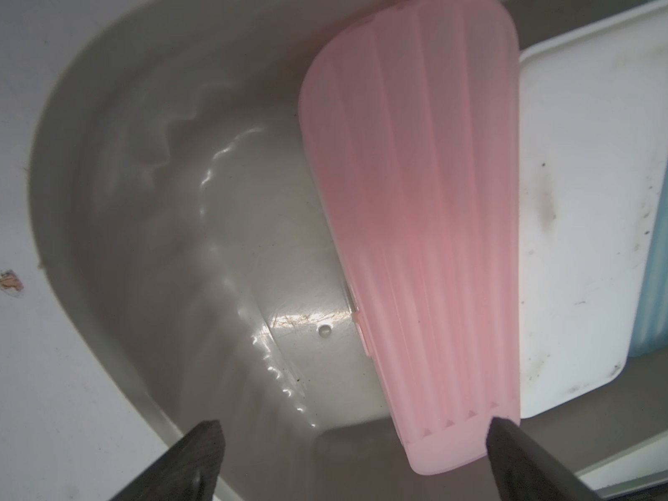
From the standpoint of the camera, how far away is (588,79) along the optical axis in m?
0.122

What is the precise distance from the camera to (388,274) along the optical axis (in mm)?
124

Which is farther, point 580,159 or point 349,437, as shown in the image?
point 349,437

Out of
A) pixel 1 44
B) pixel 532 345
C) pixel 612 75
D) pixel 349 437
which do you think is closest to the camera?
pixel 1 44

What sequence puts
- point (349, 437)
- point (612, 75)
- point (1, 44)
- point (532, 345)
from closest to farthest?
point (1, 44)
point (612, 75)
point (532, 345)
point (349, 437)

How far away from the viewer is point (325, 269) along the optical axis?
0.159m

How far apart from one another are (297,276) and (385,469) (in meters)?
0.152

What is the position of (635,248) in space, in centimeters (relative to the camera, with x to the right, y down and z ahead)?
(17.1, -0.1, 16.4)

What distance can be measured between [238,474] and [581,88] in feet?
0.732

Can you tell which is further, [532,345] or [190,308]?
[532,345]

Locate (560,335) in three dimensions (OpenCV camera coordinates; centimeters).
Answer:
(13.9, 4.9, 17.7)

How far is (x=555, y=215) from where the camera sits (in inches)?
5.67

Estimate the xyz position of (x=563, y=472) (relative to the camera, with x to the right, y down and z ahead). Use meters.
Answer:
(0.053, 0.048, 0.065)

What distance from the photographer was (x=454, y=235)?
0.404 ft

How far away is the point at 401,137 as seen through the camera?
0.104 m

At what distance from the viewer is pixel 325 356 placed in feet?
0.595

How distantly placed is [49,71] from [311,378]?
0.191 m

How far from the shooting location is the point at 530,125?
0.409 feet

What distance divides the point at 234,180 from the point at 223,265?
4.2cm

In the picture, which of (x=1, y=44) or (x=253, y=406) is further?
(x=253, y=406)

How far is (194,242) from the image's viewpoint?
0.132 m

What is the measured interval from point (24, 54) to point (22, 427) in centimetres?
18.3
